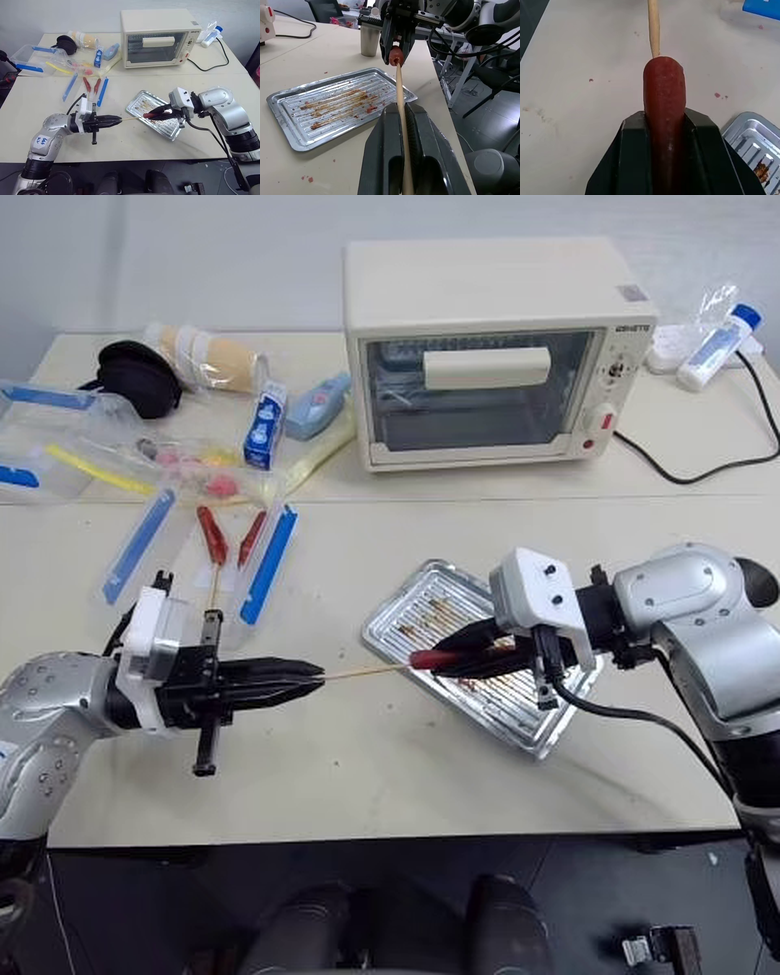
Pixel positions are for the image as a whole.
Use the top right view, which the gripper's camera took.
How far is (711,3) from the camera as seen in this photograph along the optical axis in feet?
0.95

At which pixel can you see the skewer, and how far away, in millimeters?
(653, 21), 134 millimeters

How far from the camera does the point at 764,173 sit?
19.3cm

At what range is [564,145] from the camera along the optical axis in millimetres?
182

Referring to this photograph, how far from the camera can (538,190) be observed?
0.536 ft

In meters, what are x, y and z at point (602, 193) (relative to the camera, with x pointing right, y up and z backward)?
(-0.011, -0.023, -0.063)

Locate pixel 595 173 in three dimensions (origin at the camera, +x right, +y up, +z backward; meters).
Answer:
(-0.014, -0.019, -0.069)

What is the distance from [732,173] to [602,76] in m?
0.17

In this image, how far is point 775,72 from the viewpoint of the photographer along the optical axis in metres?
0.25

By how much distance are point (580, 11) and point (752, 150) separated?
0.624 ft

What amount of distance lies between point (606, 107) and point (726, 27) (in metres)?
0.15

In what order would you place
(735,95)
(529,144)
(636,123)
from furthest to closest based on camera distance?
(735,95), (529,144), (636,123)

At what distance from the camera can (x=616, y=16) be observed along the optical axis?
9.89 inches

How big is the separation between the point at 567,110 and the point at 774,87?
0.584 ft

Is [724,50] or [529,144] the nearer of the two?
[529,144]

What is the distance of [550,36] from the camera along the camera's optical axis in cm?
22.7

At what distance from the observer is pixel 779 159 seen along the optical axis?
0.20 metres

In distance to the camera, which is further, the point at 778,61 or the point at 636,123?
the point at 778,61
